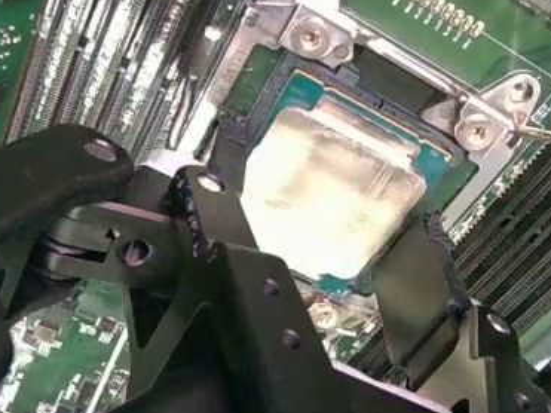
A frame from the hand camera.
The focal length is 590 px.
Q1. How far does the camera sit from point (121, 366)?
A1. Around 20.1 cm

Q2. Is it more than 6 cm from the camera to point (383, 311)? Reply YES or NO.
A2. YES

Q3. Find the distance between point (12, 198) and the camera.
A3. Around 8.3 cm

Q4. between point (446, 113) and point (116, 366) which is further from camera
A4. Point (116, 366)

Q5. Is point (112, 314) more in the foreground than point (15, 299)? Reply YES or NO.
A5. NO

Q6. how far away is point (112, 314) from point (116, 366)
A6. Around 2.5 cm

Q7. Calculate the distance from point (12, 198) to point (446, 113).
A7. Around 10.1 cm

